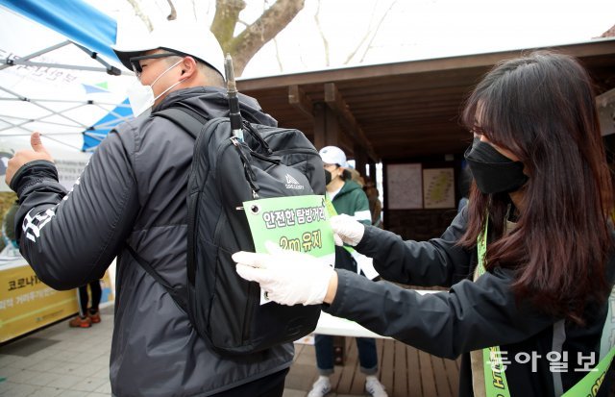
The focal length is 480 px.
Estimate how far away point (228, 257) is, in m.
0.83
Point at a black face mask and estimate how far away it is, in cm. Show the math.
Location: (494, 169)
Opposite edges: (467, 149), (519, 187)
Apparent span = sqrt((519 - 467)^2 + (187 - 149)^2) = 64 px
True span: about 13.9 cm
Distance = focal length * true span / apparent span = 480 * 13.9 / 64 = 104.2 cm
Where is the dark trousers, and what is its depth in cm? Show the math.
Location: (329, 354)
Opposite edges: (316, 352), (377, 357)
Apparent span = sqrt((377 - 316)^2 + (357 - 352)^2) = 61 px
True span: about 31.5 cm
Distance = focal length * true span / apparent span = 480 * 31.5 / 61 = 247.9 cm
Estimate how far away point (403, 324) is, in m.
0.85
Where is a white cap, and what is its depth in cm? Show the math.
Location: (175, 41)
Opposite edges: (113, 45), (219, 44)
Apparent span = sqrt((219 - 113)^2 + (45 - 44)^2) = 106 px
True span: about 23.2 cm
Distance = focal length * true span / apparent span = 480 * 23.2 / 106 = 105.1 cm
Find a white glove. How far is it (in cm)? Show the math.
Location: (285, 274)
Opposite edges: (233, 259), (328, 287)
Apparent span = sqrt((328 - 233)^2 + (287 - 259)^2) = 99 px
True span: about 17.0 cm
Distance = focal length * true span / apparent span = 480 * 17.0 / 99 = 82.4 cm
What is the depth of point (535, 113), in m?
0.93
